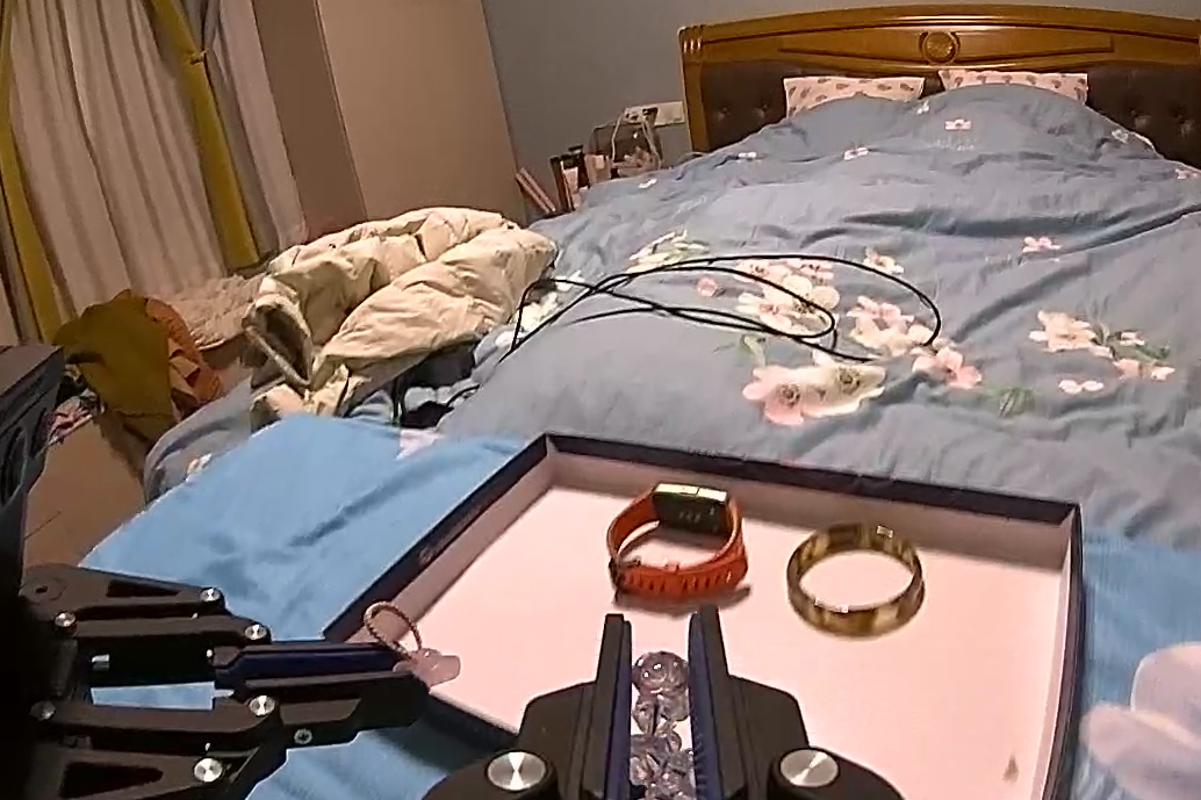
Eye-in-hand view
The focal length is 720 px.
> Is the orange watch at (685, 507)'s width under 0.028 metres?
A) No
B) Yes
A) No
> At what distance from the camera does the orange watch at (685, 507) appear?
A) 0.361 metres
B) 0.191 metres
A) 0.361 metres
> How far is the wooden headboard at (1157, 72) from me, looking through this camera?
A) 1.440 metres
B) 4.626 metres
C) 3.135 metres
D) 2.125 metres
A) 1.440 metres
